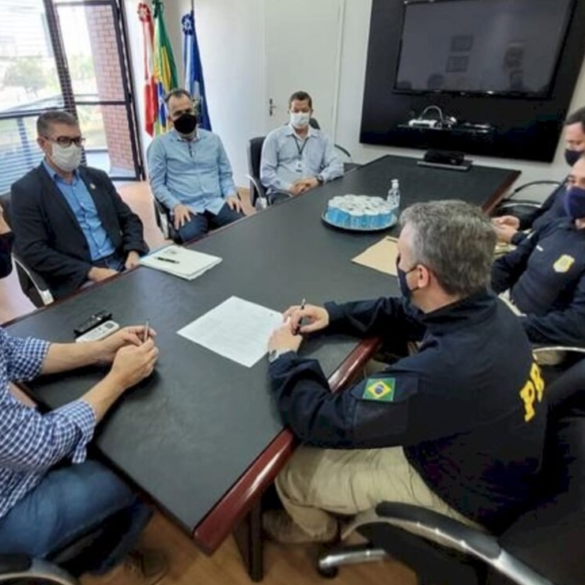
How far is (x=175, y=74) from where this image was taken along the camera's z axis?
4527 millimetres

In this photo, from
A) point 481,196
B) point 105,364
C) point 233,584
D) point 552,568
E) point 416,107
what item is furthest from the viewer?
point 416,107

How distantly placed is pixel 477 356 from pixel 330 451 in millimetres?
492

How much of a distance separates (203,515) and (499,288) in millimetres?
1670

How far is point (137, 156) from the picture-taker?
5124mm

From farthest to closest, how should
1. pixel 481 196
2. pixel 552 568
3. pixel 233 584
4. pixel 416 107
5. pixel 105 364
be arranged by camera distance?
1. pixel 416 107
2. pixel 481 196
3. pixel 233 584
4. pixel 105 364
5. pixel 552 568

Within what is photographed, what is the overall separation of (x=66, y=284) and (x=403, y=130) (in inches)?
125

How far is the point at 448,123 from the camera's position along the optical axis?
11.7 ft

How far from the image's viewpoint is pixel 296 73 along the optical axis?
4.12 m

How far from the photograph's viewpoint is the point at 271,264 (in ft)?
5.12

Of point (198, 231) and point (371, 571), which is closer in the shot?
point (371, 571)

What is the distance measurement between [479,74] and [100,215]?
3070 mm

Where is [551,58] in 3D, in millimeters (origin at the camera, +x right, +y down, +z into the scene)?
(1826, -1679, 3077)

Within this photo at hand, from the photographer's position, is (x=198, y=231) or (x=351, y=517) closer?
(x=351, y=517)

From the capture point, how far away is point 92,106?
15.3 feet

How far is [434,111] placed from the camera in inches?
142

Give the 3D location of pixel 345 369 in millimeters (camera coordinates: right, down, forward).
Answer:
(127, 190, 1086)

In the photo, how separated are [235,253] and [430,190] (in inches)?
54.9

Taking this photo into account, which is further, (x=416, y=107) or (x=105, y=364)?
(x=416, y=107)

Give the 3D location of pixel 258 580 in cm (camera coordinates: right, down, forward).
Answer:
(-11, 88, 133)

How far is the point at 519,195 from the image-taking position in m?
3.65

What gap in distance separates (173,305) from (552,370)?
1.28 m

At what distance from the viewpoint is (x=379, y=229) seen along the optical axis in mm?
1883
